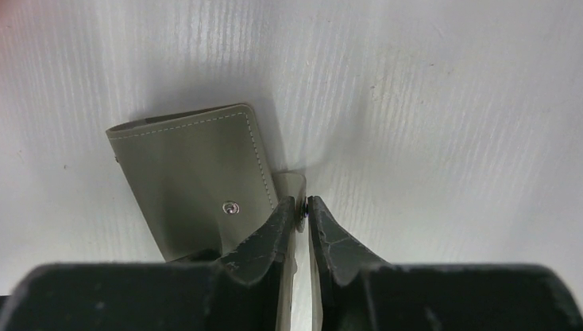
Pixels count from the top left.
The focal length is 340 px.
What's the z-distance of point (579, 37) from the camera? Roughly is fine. Close to 0.14 m.
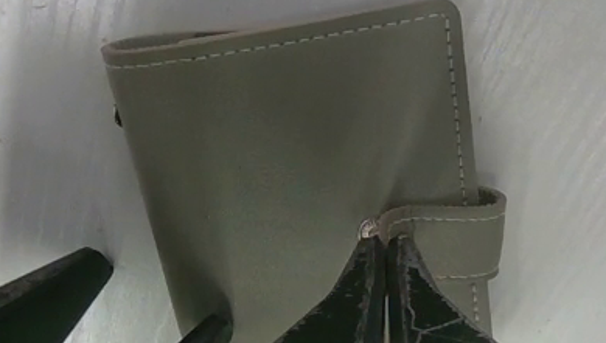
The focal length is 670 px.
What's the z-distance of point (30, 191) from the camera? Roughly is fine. Close to 0.18 m.
